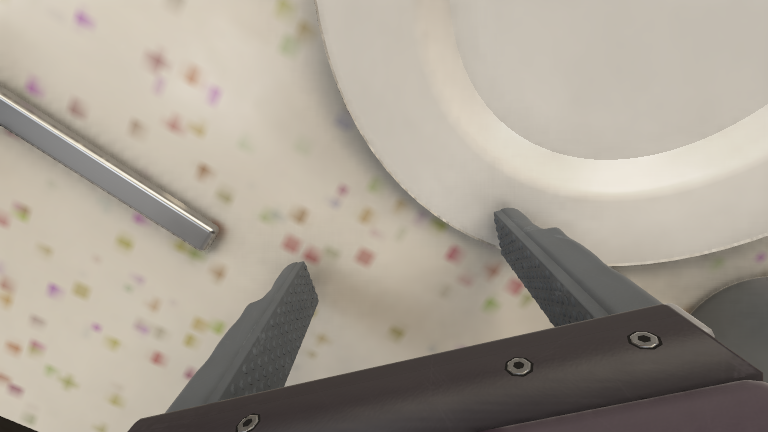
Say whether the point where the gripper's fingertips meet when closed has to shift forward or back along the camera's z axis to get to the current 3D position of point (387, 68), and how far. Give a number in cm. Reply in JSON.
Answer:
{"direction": "back", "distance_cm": 3.2}

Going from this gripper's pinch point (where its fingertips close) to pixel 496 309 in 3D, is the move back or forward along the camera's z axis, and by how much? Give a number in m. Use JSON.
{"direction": "forward", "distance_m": 0.020}

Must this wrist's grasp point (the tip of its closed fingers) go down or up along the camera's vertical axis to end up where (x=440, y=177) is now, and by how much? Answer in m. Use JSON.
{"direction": "up", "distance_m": 0.040}

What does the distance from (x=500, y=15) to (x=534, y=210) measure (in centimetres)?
8.9

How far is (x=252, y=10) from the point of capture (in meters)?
0.166

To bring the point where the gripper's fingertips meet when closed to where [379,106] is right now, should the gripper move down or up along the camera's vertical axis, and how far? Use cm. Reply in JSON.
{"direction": "up", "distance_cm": 6.9}

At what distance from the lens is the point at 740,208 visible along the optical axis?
6.58 inches

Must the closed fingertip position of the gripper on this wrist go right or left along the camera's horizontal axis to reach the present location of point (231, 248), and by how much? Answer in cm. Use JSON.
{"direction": "left", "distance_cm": 9.1}

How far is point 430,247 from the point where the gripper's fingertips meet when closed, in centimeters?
1.9

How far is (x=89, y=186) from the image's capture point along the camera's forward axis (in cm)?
19.0

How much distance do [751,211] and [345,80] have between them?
7.57 inches

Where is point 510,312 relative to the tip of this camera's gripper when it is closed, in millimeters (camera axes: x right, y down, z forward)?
(61, 33, 20)

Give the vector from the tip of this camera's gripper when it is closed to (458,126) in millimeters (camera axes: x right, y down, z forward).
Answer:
(24, -61, -20)

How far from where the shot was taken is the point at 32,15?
0.168 meters

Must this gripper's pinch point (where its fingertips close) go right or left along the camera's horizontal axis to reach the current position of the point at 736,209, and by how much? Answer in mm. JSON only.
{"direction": "right", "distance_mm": 152}

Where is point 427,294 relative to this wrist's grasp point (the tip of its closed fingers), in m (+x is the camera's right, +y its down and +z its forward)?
(0.015, 0.022, 0.018)

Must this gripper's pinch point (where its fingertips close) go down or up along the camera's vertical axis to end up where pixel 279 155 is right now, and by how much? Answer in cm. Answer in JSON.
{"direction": "up", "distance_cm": 5.2}

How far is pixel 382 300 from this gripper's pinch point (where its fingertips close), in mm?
34

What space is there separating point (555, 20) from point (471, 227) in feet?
0.316

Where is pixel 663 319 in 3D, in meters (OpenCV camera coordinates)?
(0.049, 0.018, 0.064)
